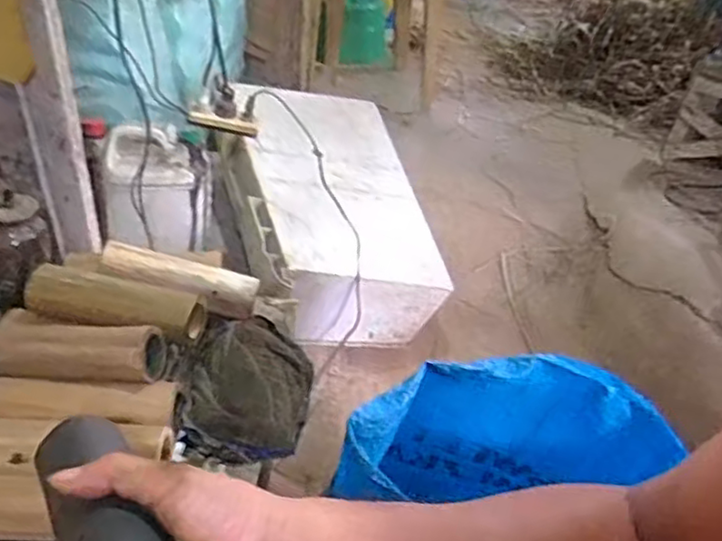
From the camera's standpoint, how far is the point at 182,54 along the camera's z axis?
4.700 feet

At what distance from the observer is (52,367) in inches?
24.50

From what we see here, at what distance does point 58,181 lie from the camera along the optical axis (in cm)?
76.1

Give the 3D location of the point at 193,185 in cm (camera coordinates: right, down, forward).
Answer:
(-27.0, -13.7, 108.3)

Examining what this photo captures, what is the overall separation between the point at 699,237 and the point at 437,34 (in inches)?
56.54

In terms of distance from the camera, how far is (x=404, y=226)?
1276 mm

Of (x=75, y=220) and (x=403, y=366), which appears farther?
(x=403, y=366)

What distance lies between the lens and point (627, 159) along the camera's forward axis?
1.754 meters

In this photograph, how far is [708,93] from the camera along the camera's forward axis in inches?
64.43

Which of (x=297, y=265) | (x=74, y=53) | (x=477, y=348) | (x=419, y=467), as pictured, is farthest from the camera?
(x=477, y=348)

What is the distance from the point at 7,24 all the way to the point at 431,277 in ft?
2.487

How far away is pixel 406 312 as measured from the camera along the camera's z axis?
123.1cm

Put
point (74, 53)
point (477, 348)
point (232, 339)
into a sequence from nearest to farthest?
point (232, 339), point (74, 53), point (477, 348)

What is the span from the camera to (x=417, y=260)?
3.997ft

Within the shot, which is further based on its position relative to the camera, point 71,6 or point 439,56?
point 439,56

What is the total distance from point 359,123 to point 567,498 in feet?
3.706

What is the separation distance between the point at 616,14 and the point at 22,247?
6.224 ft

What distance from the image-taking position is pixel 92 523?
1.107ft

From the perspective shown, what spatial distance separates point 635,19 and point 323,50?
1008 millimetres

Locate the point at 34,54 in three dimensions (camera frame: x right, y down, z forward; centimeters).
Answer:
(-33.5, -22.1, 68.6)

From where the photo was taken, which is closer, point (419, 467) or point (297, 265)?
point (419, 467)

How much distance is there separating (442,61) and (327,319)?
4.737ft

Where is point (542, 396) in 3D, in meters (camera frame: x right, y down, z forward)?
(0.189, 0.131, 0.699)
